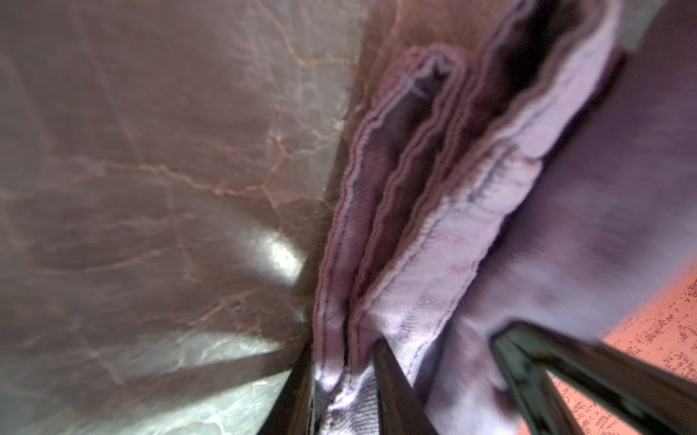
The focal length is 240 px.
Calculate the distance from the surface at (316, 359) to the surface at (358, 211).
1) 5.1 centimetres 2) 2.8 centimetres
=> 1
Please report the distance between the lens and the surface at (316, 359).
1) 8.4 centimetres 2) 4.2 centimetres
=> 1
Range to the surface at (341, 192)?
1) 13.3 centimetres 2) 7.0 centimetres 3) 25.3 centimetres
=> 2
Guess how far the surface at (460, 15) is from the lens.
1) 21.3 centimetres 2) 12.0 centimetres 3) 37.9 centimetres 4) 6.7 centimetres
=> 4
